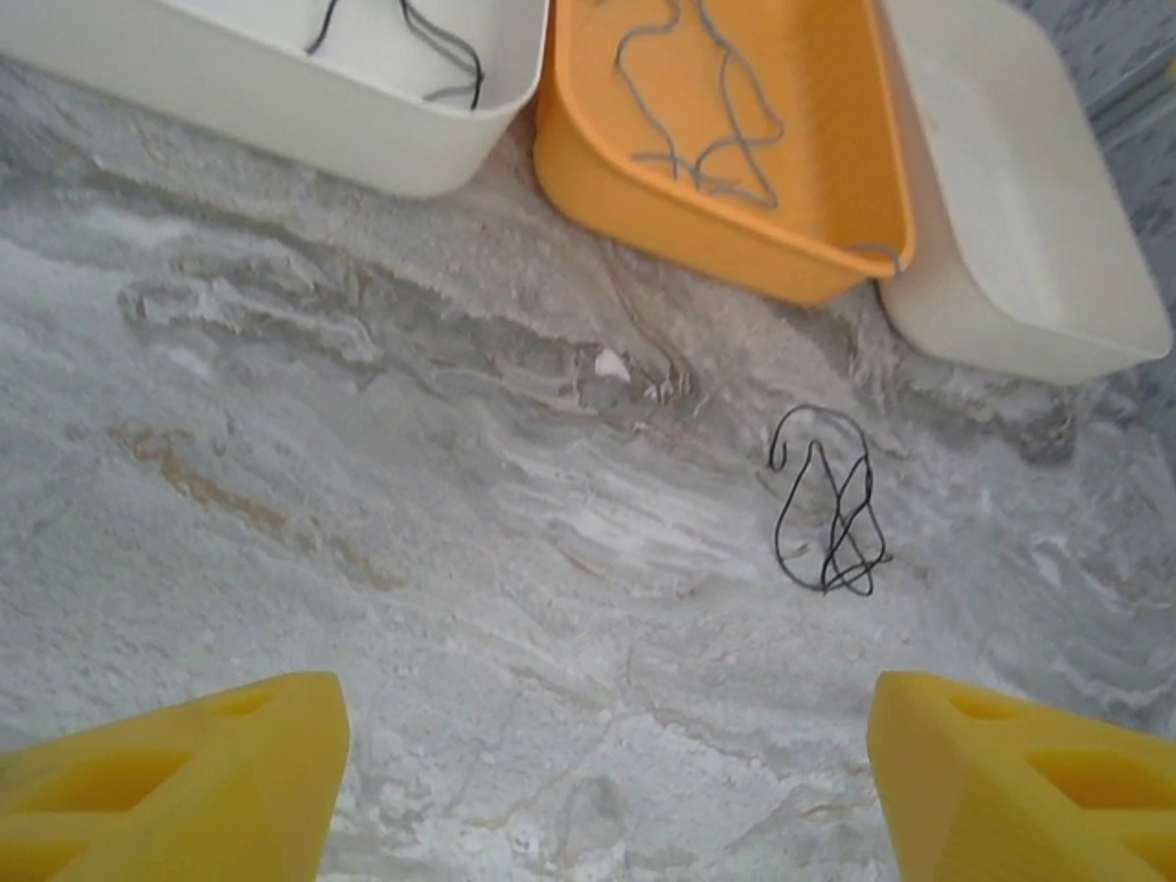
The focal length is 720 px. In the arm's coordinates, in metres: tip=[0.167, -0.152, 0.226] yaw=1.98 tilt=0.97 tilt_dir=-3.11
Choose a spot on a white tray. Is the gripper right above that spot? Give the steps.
White tray: at (223, 65)
Spot straight below the gripper: (331, 750)
Error right in the image ~ -0.088 m
Error up in the image ~ 0.245 m
Image right, in the arm's axes = (cos(yaw), sin(yaw)) = (cos(1.98), sin(1.98)) = (-0.398, 0.917)
Image up, in the arm's axes = (-sin(yaw), cos(yaw)) = (-0.917, -0.398)
Move = error right * image right + error up * image up = -0.088 * (-0.398, 0.917) + 0.245 * (-0.917, -0.398) = (-0.190, -0.178) m
Goal = tip + move = (0.167, -0.152) + (-0.190, -0.178) = (-0.023, -0.330) m
Distance to move = sqrt((-0.190)**2 + (-0.178)**2) = 0.260 m
Lined up (within 0.02 m)? 0.260 >= 0.02, so no
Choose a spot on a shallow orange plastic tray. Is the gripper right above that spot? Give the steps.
Shallow orange plastic tray: at (805, 248)
Spot straight below the gripper: (331, 750)
Error right in the image ~ 0.199 m
Error up in the image ~ 0.252 m
Image right, in the arm's axes = (cos(yaw), sin(yaw)) = (cos(1.98), sin(1.98)) = (-0.398, 0.917)
Image up, in the arm's axes = (-sin(yaw), cos(yaw)) = (-0.917, -0.398)
Move = error right * image right + error up * image up = 0.199 * (-0.398, 0.917) + 0.252 * (-0.917, -0.398) = (-0.310, 0.082) m
Goal = tip + move = (0.167, -0.152) + (-0.310, 0.082) = (-0.143, -0.070) m
Distance to move = sqrt((-0.310)**2 + 0.082**2) = 0.321 m
Lined up (within 0.02 m)? 0.321 >= 0.02, so no
